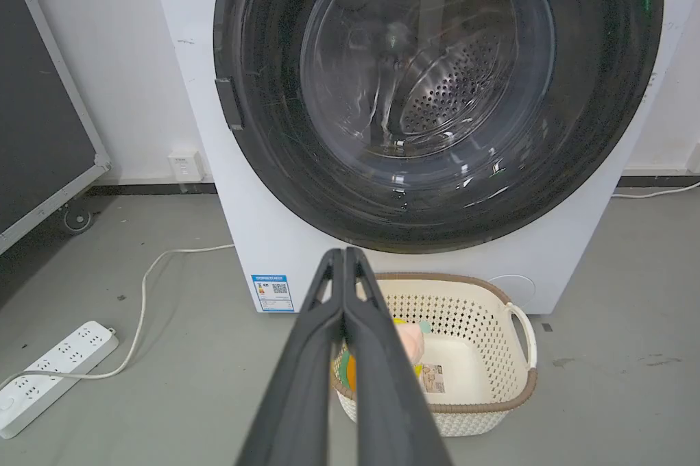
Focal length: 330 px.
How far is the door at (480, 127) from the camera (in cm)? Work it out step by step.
True span ≈ 48.2 cm
Endpoints: (230, 127), (627, 127)
Span in pixels = 627 − 230 = 397 px
Depth = focal length × true span / span in pixels = 330 × 48.2 / 397 = 40.1 cm
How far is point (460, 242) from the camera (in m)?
0.505
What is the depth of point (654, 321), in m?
0.671
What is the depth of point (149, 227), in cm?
107.1
